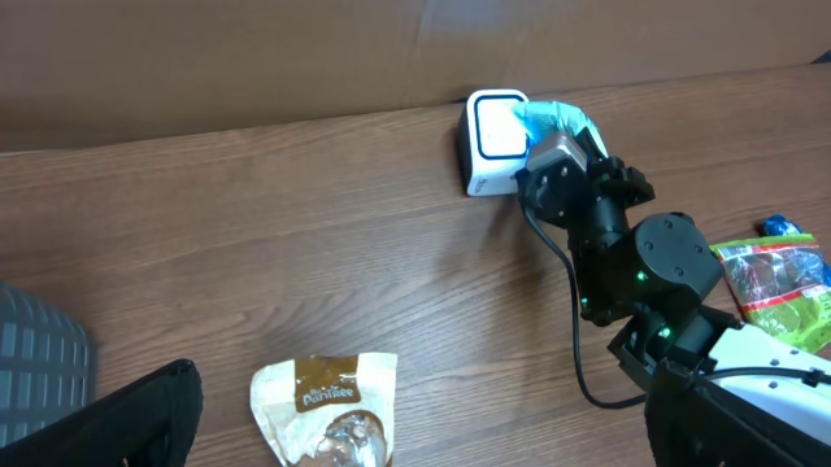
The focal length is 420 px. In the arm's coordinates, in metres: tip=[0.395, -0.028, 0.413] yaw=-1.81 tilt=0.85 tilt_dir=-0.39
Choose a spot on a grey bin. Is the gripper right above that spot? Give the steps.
Grey bin: at (47, 350)
Going straight down, the gripper lands at: (356, 399)
Error right in the picture ≈ -0.270 m
Error up in the picture ≈ 0.034 m
Picture right, in the arm's axes = (cos(yaw), sin(yaw)) = (cos(-1.81), sin(-1.81)) = (-0.237, -0.972)
Picture up, in the arm's axes = (-sin(yaw), cos(yaw)) = (0.972, -0.237)
Move = error right × picture right + error up × picture up = -0.270 × (-0.237, -0.972) + 0.034 × (0.972, -0.237) = (0.097, 0.254) m
New position = tip + move = (0.395, -0.028) + (0.097, 0.254) = (0.492, 0.226) m
Length of the move = √(0.097² + 0.254²) = 0.272 m
Lined up (within 0.02 m)? 0.272 ≥ 0.02, so no
